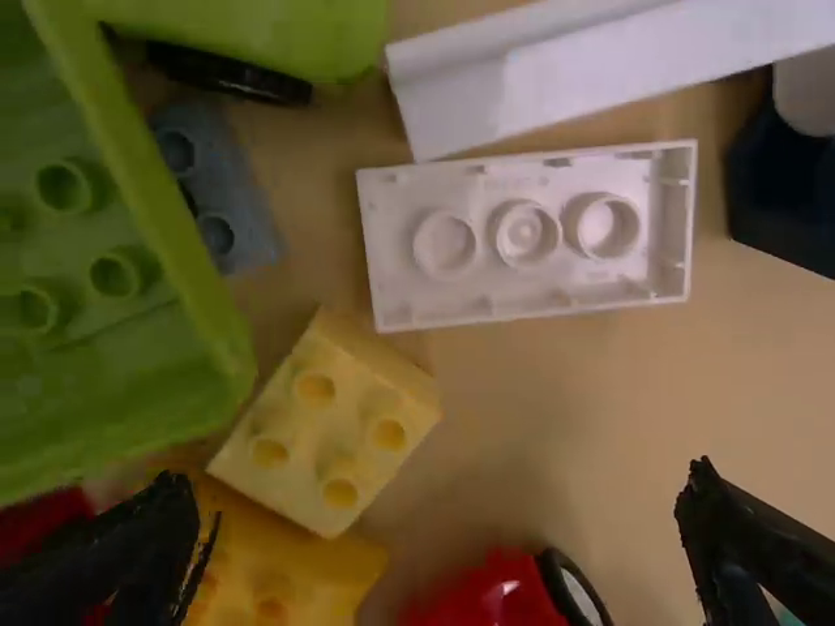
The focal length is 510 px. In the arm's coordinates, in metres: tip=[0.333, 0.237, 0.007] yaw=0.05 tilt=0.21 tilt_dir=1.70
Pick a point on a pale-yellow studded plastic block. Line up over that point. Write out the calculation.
Pale-yellow studded plastic block: at (346, 407)
Going straight down, the gripper lands at: (433, 423)
Offset right in the image ≈ -0.017 m
Offset up in the image ≈ 0.015 m
Image right, in the arm's axes = (cos(yaw), sin(yaw)) = (cos(0.05), sin(0.05)) = (0.999, 0.050)
Image up, in the arm's axes = (-sin(yaw), cos(yaw)) = (-0.050, 0.999)
Move = offset right × image right + offset up × image up = -0.017 × (0.999, 0.050) + 0.015 × (-0.050, 0.999) = (-0.018, 0.014) m
Target = tip + move = (0.333, 0.237) + (-0.018, 0.014) = (0.315, 0.251) m
Length of the move = √((-0.018)² + 0.014²) = 0.023 m
Lined up to begin with (within 0.02 m)? 0.023 ≥ 0.02, so no
